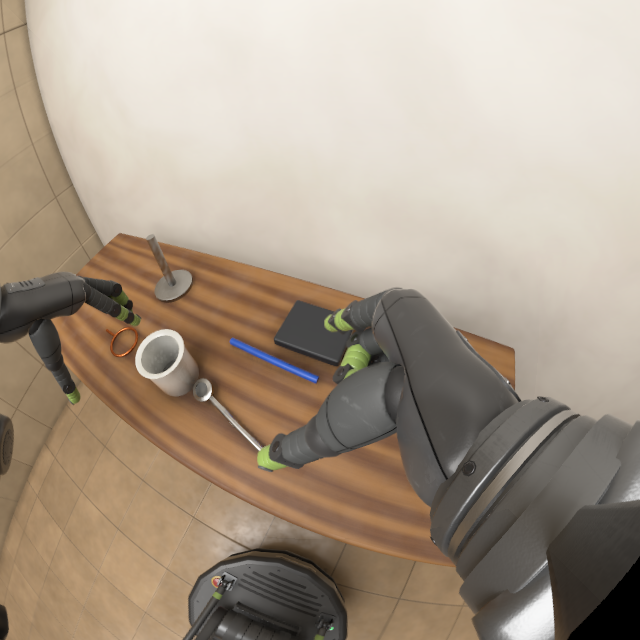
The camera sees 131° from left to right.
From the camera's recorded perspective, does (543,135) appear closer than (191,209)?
Yes

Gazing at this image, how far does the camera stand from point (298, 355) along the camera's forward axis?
44.3cm

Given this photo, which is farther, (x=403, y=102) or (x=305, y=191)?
(x=305, y=191)

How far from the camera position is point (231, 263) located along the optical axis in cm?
57.8

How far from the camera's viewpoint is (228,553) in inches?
31.06

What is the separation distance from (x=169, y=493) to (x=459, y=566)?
1.308 m

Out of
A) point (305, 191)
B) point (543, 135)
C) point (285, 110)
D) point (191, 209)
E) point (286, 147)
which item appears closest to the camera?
point (543, 135)

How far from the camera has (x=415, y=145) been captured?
39.6cm

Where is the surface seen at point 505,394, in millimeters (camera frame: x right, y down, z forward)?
(56, 23, 70)

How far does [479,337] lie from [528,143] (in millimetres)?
361

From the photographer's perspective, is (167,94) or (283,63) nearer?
(283,63)

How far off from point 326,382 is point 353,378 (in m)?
0.318

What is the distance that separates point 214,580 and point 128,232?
4.436 feet

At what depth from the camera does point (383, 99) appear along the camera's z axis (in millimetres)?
352

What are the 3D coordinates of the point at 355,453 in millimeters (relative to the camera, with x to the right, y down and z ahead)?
(48, 182, 349)

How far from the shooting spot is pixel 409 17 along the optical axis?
0.221m

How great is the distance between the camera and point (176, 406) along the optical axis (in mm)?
383

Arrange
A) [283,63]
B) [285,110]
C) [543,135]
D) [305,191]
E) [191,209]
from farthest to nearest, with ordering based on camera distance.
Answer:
[191,209]
[305,191]
[285,110]
[283,63]
[543,135]

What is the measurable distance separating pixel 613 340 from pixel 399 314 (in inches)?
32.34

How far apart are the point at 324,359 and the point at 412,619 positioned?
3.924 ft

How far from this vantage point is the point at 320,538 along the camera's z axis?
0.849 metres

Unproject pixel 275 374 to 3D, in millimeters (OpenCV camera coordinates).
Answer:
(-69, 84, 422)

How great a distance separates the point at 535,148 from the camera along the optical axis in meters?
0.297
